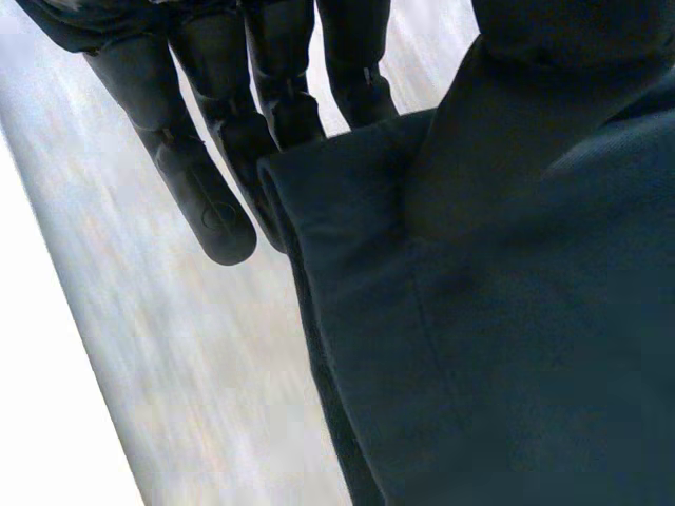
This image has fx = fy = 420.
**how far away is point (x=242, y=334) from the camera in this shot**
Its depth is about 57.8cm.

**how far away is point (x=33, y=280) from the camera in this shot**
Its depth is about 57.5cm.

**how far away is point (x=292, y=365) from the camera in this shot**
Its depth is about 57.3cm.

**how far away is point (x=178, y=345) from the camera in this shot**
Its depth is about 57.8cm.

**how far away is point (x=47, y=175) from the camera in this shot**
Its depth is about 61.2cm.

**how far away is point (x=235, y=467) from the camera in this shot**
Its depth is about 56.3cm.

